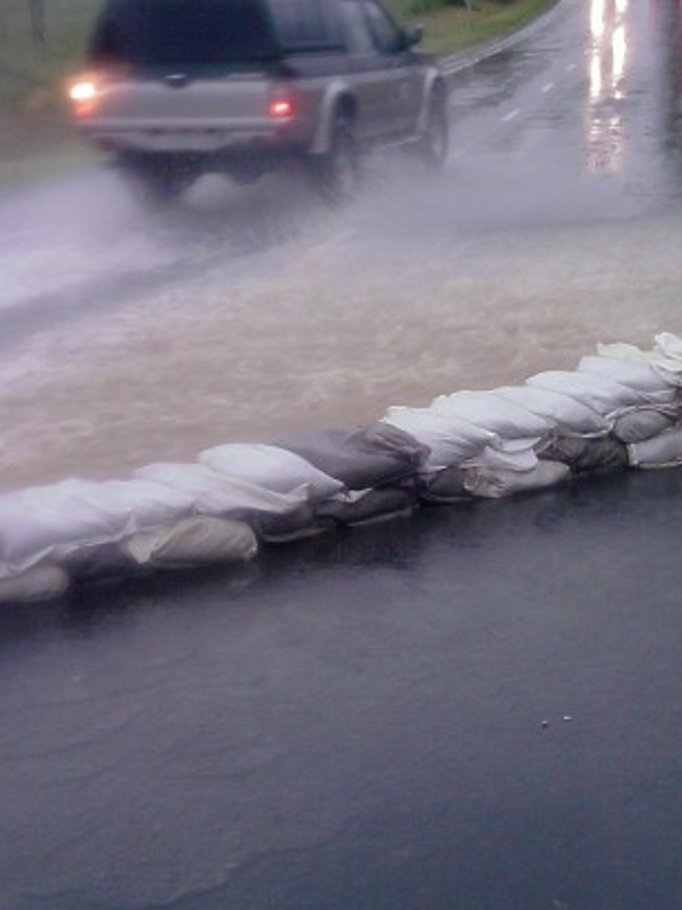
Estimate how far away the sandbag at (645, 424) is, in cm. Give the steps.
Opposite edges: (613, 435), (668, 414)
True size: about 26.6 cm
Apparent size = sqrt((668 - 613)^2 + (435 - 414)^2) = 59 px
Focal length: about 1620 px
Depth = focal length * true size / apparent size = 1620 * 26.6 / 59 = 730.4 cm
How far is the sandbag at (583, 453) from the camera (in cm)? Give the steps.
Opposite edges: (539, 456), (627, 455)
True size: about 38.3 cm
Apparent size = sqrt((627 - 539)^2 + (456 - 455)^2) = 88 px
Depth = focal length * true size / apparent size = 1620 * 38.3 / 88 = 705.1 cm
